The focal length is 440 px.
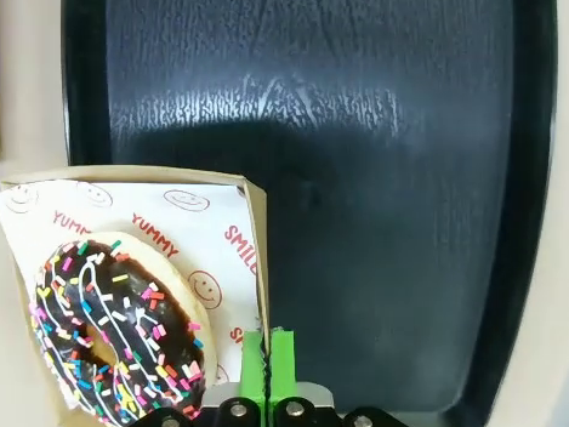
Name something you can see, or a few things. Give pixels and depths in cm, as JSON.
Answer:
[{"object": "black tray", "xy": [380, 181], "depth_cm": 26.1}]

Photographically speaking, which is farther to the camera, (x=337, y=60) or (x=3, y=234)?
(x=3, y=234)

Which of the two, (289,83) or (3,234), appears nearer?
(289,83)

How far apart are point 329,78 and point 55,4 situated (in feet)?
0.619

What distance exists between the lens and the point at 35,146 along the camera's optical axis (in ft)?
0.895

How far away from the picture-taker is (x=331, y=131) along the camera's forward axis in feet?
0.834

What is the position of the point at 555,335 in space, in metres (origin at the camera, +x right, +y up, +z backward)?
(0.212, -0.091, -0.289)

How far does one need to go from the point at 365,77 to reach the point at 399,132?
38mm

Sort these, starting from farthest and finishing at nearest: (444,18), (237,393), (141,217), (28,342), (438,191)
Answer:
(28,342), (438,191), (444,18), (141,217), (237,393)

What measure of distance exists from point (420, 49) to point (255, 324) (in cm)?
18.0

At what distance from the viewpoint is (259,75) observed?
248 mm

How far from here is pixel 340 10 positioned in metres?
0.234

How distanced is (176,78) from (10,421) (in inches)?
15.12

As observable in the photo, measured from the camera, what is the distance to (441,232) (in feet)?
0.877

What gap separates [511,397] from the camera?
308mm

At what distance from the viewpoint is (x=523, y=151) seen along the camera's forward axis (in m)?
0.240

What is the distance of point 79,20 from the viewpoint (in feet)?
0.745

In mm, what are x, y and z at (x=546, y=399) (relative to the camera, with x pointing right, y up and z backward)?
(228, -155, -307)
